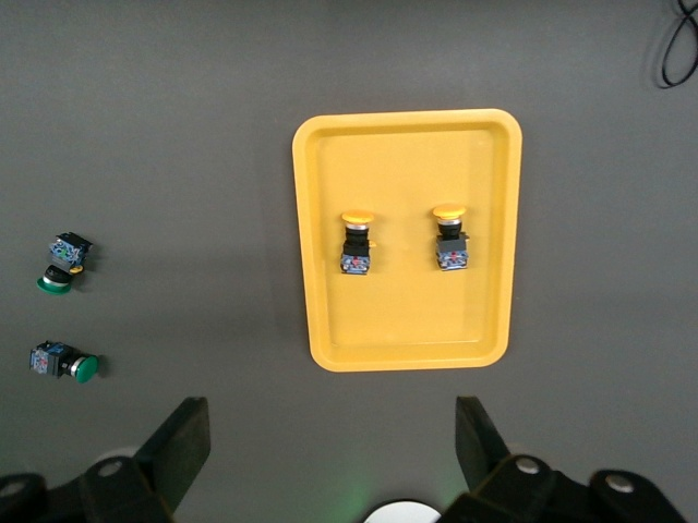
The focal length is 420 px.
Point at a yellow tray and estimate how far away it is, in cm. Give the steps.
Location: (410, 315)
Edges: (406, 112), (415, 369)
Size in pixels = √((415 - 406)² + (369 - 112)²) = 257 px
True size ≈ 33.5 cm
Distance = focal length · true size / size in pixels = 420 · 33.5 / 257 = 54.7 cm
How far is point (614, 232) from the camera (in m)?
0.545
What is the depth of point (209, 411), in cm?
64.3
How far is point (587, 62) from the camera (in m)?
0.484
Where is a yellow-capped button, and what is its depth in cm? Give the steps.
Location: (449, 211)
Edges: (433, 211), (465, 211)
Size in pixels = 465 - 433 = 32 px
True size ≈ 3.8 cm
Distance = focal length · true size / size in pixels = 420 · 3.8 / 32 = 49.9 cm
